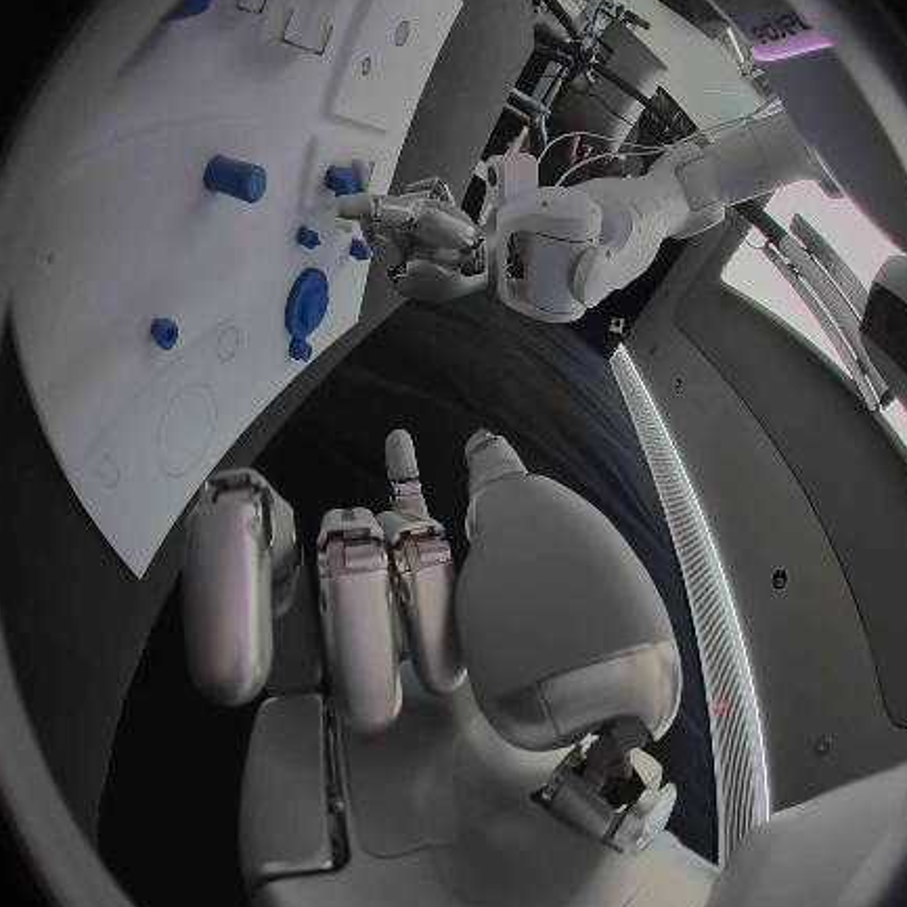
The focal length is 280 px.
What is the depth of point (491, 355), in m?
1.447
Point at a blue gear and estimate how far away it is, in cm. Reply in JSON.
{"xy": [308, 294], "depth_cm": 21.5}
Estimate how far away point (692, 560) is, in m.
1.281
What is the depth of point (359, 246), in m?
0.264
